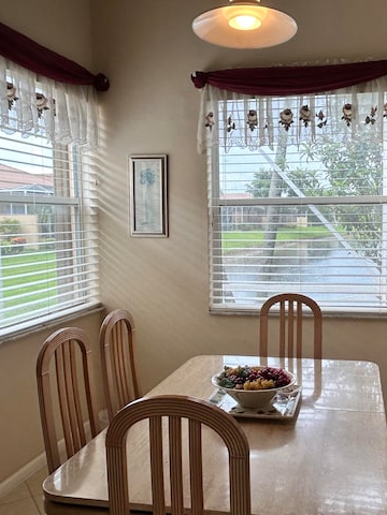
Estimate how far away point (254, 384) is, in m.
1.790
